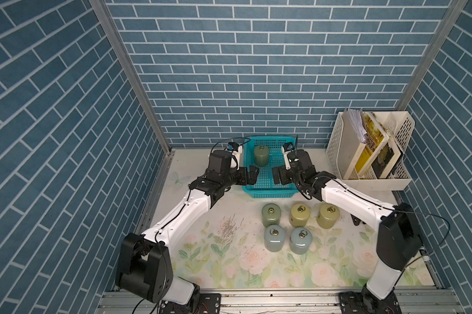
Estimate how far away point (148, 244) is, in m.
0.45
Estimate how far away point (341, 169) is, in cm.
101.9
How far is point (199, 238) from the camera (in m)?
0.91
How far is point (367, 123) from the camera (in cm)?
99.6
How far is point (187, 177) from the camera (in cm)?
110.7
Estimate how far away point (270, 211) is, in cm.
88.4
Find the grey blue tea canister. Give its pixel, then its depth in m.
(275, 234), 0.822 m
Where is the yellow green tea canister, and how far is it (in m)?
(271, 213), 0.879 m
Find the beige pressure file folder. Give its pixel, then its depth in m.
(351, 146), 0.844 m
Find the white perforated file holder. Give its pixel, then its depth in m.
(365, 150), 1.018 m
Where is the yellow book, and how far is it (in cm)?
(376, 136), 94.5 cm
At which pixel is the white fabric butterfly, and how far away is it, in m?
(174, 176), 1.121 m
